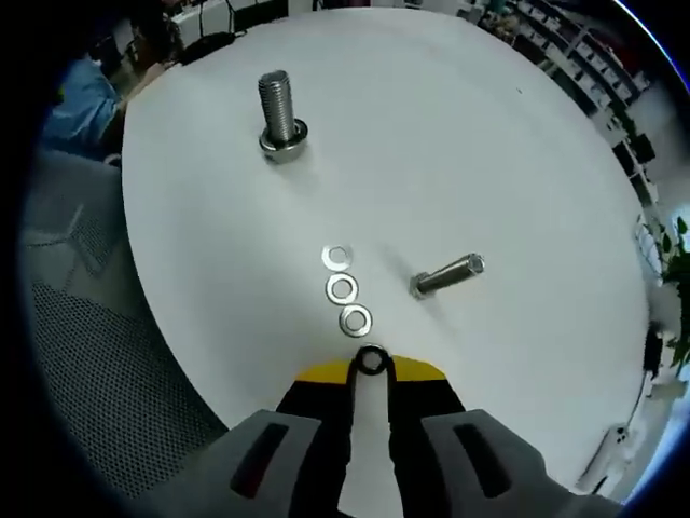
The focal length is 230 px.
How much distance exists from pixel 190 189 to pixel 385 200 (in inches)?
6.08

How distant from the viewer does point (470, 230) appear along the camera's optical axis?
0.156 metres

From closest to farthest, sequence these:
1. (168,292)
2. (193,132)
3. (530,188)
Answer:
(168,292) → (193,132) → (530,188)

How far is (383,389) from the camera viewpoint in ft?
0.392

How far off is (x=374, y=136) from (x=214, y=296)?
16.9cm

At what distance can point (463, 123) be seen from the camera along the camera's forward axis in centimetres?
19.4

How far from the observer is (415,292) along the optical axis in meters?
0.136

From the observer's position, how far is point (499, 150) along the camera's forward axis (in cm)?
19.1

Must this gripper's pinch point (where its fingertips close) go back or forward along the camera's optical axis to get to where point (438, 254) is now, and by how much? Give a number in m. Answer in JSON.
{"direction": "forward", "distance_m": 0.020}

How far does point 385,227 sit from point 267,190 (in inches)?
3.35

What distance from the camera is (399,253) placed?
14.4cm

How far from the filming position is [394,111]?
0.183 metres

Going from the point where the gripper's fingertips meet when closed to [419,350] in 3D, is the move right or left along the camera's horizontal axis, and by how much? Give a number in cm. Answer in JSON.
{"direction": "right", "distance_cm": 2.4}

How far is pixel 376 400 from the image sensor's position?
117 millimetres

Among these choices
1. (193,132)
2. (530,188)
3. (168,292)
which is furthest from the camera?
(530,188)

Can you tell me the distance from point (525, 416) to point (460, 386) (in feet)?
0.292

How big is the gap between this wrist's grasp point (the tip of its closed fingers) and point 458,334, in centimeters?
5.3

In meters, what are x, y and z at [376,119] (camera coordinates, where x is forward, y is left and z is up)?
(0.176, -0.013, 0.123)

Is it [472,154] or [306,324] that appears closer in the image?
[306,324]

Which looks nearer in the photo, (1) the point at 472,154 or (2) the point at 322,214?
(2) the point at 322,214

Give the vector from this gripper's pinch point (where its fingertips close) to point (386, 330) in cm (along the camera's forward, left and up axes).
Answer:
(0.2, -0.3, 1.2)

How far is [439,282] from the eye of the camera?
0.107 m

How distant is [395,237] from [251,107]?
0.186 m

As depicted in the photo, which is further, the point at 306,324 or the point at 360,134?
the point at 360,134

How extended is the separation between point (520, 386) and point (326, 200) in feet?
0.681

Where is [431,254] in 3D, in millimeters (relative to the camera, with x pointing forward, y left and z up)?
(147, -46, 2)

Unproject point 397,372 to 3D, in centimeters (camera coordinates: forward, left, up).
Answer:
(9.0, -1.5, -5.1)
